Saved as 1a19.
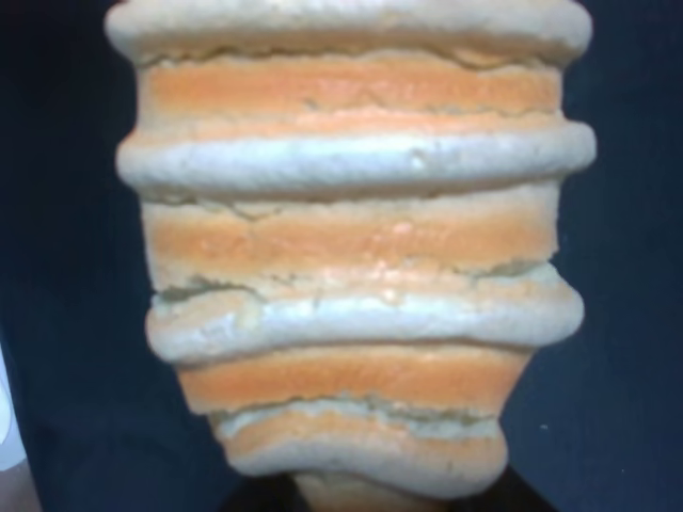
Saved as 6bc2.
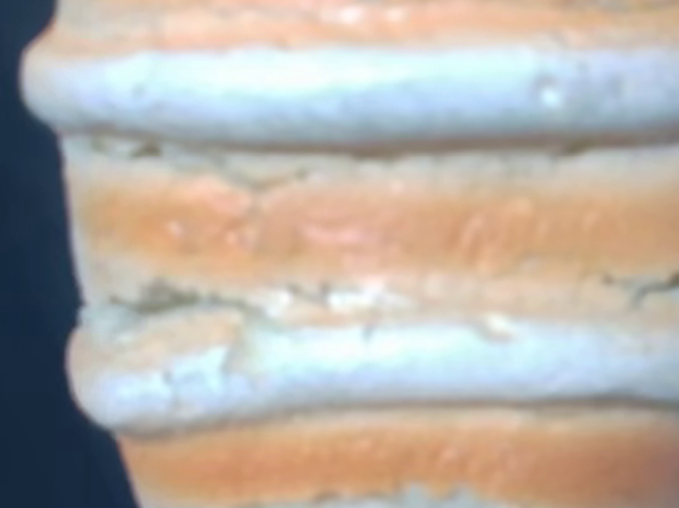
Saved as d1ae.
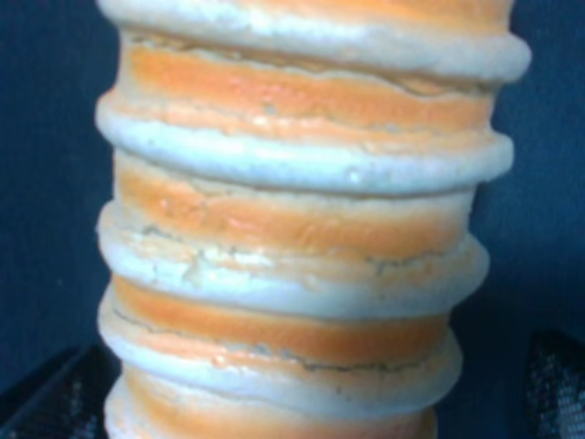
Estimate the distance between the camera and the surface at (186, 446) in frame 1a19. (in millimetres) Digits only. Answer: 355
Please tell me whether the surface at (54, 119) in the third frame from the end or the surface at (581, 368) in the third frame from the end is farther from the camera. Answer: surface at (581, 368) in the third frame from the end
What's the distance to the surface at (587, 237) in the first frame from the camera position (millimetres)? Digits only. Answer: 366
